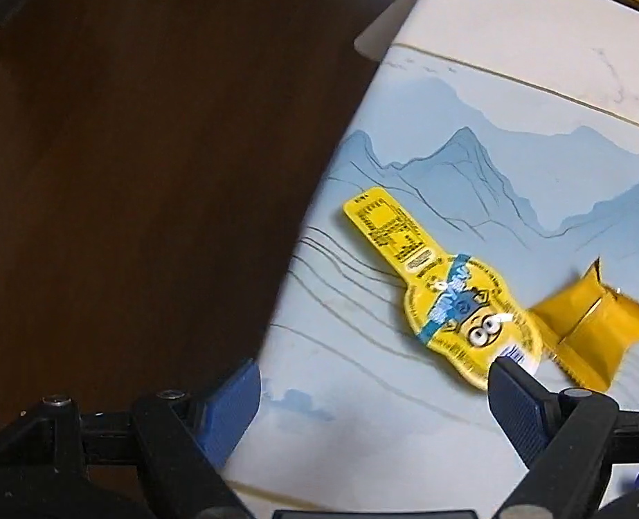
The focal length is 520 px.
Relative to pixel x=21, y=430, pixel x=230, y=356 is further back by 90.0 cm.
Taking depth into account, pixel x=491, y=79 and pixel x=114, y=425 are 32.0 cm apart.
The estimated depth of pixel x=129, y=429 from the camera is 9.3 cm.
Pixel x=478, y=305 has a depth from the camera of 23.4 cm.
